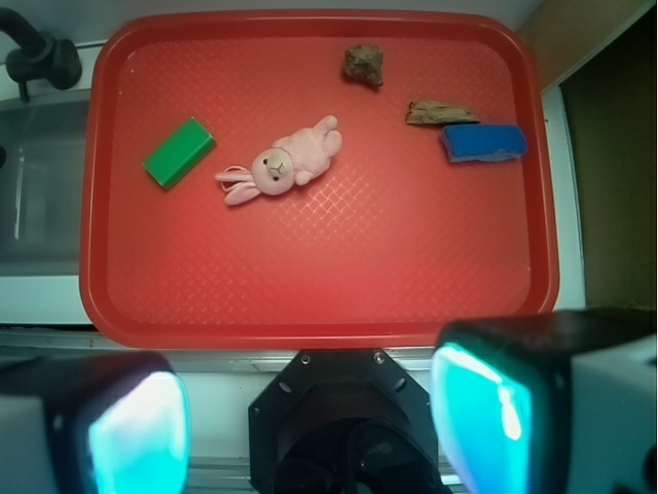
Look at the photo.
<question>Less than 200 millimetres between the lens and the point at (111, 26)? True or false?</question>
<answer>false</answer>
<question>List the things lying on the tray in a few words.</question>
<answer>Green block, toy bunny, brown lump, wood piece, blue block</answer>
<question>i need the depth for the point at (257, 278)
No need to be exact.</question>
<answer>about 290 millimetres</answer>
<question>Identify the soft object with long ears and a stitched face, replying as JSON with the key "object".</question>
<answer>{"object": "toy bunny"}</answer>
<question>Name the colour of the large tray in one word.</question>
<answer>Red</answer>
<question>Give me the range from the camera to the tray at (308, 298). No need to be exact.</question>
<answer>about 289 millimetres</answer>
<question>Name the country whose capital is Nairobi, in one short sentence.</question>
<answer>Nairobi is the capital of Kenya.</answer>
